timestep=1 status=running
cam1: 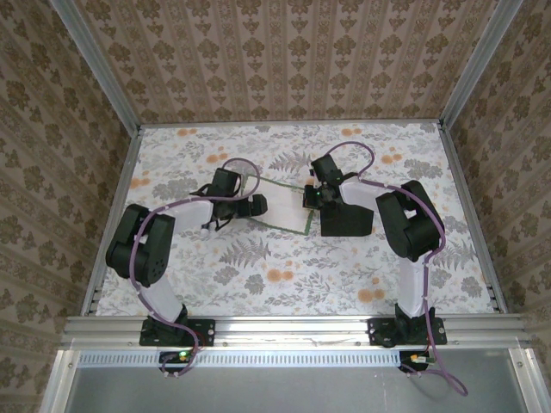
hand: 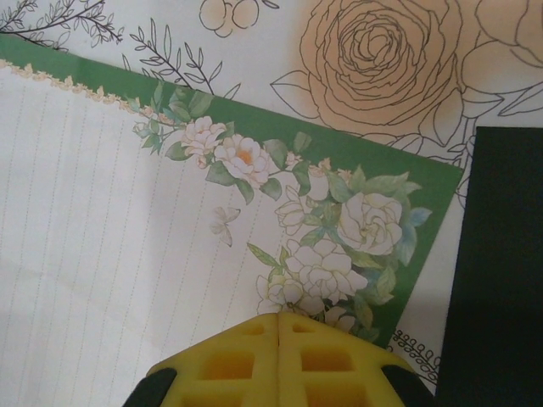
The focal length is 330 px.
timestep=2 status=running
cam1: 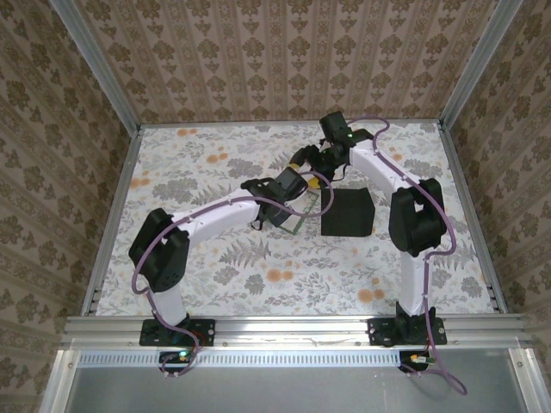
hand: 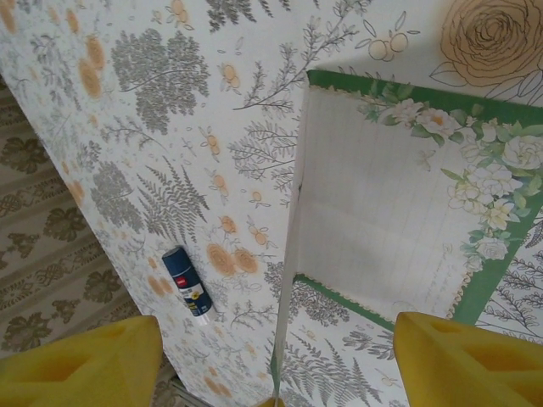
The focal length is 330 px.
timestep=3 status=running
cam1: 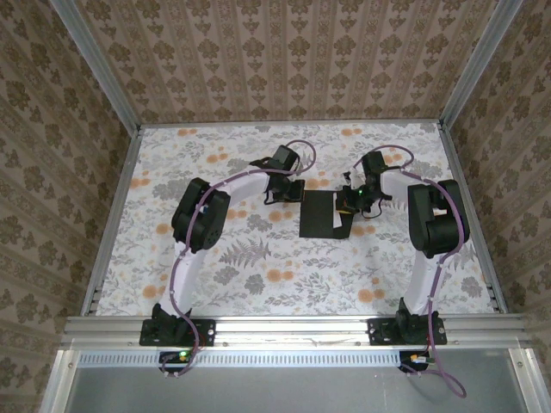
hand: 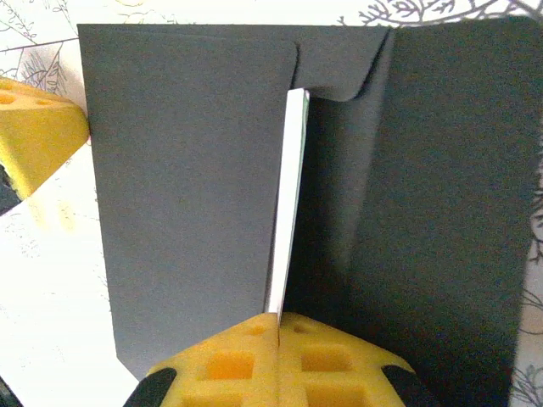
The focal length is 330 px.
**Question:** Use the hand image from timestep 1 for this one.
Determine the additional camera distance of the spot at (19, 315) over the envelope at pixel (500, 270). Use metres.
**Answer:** 0.070

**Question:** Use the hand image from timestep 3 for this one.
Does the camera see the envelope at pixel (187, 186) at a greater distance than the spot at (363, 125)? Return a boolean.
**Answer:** True

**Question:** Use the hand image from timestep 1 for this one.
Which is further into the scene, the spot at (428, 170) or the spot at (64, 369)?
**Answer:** spot at (64, 369)

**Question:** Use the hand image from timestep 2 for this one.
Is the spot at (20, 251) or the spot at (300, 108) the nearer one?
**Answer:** spot at (300, 108)

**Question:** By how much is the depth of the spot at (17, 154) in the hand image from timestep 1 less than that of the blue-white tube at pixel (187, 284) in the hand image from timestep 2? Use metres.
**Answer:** 0.250

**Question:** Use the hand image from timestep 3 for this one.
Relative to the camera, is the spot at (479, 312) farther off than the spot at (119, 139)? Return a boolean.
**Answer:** False

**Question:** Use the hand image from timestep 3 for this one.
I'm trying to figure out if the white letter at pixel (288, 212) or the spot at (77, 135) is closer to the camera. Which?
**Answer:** white letter at pixel (288, 212)

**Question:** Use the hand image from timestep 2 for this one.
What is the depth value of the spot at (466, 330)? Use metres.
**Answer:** 0.077

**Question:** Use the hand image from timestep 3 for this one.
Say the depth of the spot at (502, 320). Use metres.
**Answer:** 0.067

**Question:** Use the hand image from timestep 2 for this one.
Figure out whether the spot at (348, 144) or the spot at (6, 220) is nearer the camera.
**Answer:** spot at (348, 144)

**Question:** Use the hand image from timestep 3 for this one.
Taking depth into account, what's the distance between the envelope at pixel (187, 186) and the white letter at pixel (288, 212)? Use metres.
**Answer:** 0.048

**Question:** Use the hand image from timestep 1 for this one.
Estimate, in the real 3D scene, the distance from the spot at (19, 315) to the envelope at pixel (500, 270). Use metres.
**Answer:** 0.178

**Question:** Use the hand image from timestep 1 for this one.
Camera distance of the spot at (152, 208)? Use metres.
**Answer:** 0.109

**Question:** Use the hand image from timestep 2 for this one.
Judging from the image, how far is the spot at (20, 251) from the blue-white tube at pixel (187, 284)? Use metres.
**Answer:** 0.393

